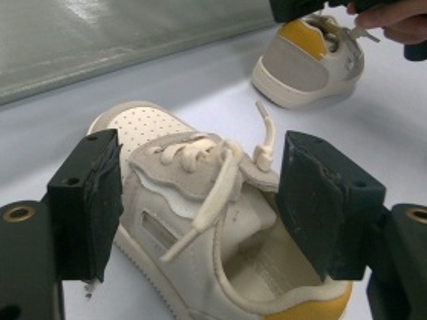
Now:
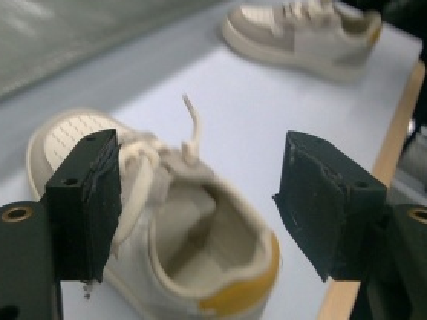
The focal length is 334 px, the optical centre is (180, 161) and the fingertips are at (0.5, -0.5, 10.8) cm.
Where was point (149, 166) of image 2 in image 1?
[233, 162]
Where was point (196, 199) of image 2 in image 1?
[258, 209]
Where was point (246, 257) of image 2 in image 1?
[315, 279]
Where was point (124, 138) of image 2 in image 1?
[189, 135]
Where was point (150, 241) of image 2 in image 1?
[216, 241]
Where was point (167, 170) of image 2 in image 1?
[240, 171]
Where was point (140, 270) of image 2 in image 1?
[199, 272]
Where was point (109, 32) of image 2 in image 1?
[172, 35]
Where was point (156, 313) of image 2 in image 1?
out of view
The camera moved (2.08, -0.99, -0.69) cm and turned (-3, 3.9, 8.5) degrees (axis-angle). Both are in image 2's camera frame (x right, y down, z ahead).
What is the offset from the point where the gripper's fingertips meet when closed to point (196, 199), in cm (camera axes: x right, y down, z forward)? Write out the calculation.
Match in image 1: (258, 209)
Lens distortion: small
Without the rotation = (258, 209) rotated by (3, -3.9, -8.5) degrees = (239, 181)
Shift in x = 239 − 196 = 43 px
Pixels from centre = 239 − 180 = 59 px
Depth = (focal length × move right − pixels from centre × move ahead) / shift = (334 × 2.08 − 59 × (-0.69)) / 43 = (694.72 − (-40.71)) / 43 = 735.43 / 43 = 17.1 cm
Right of the camera = (x − centre x) × depth / focal length = (196 − 180) × 17.1 / 334 = 0.8 cm
Down from the camera = (y − centre y) × depth / focal length = (199 − 161) × 17.1 / 334 = 1.9 cm
From the fingertips = (right, down, depth) − fingertips = (0.8, 1.9, 17.1) − (0.5, -0.5, 10.8) = (0.3, 2.4, 6.3) cm
Would the fingertips close on that exact spot? no
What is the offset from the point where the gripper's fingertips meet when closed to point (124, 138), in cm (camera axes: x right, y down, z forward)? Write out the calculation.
Match in image 1: (189, 135)
Lens distortion: small
Without the rotation = (189, 135) rotated by (3, -3.9, -8.5) degrees = (161, 118)
Shift in x = 161 − 124 = 37 px
Pixels from centre = 161 − 180 = -19 px
Depth = (focal length × move right − pixels from centre × move ahead) / shift = (334 × 2.08 − (-19) × (-0.69)) / 37 = (694.72 − 13.11) / 37 = 681.61 / 37 = 18.4 cm
Right of the camera = (x − centre x) × depth / focal length = (124 − 180) × 18.4 / 334 = -3.1 cm
Down from the camera = (y − centre y) × depth / focal length = (138 − 161) × 18.4 / 334 = -1.3 cm
From the fingertips = (right, down, depth) − fingertips = (-3.1, -1.3, 18.4) − (0.5, -0.5, 10.8) = (-3.6, -0.8, 7.6) cm
Would the fingertips close on that exact spot? no
